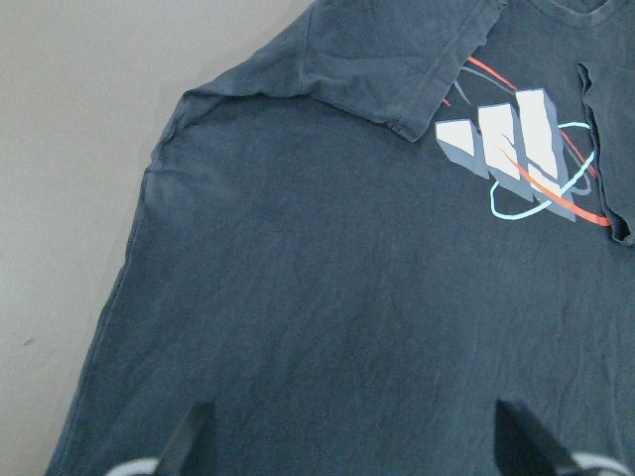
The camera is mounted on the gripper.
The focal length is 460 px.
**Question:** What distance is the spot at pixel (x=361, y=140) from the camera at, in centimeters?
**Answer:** 34.1 cm

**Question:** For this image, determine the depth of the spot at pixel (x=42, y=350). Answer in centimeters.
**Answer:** 25.8 cm

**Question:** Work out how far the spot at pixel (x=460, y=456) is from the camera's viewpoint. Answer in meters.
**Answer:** 0.318 m

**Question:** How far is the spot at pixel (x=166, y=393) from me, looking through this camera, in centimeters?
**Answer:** 26.1 cm

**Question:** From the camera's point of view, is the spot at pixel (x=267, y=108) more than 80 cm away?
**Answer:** No

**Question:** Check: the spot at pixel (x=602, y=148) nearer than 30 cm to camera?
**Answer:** No

